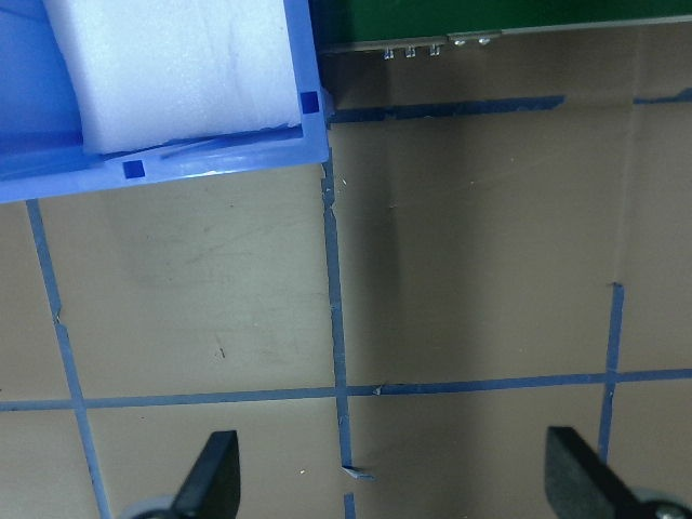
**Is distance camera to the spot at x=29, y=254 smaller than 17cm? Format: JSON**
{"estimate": false}

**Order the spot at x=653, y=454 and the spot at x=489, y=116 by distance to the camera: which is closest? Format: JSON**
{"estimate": "spot at x=489, y=116"}

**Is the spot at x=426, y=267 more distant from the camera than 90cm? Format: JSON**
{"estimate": false}

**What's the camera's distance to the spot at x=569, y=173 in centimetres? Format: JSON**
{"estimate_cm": 39.5}

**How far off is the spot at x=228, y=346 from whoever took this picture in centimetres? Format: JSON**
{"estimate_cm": 44.0}

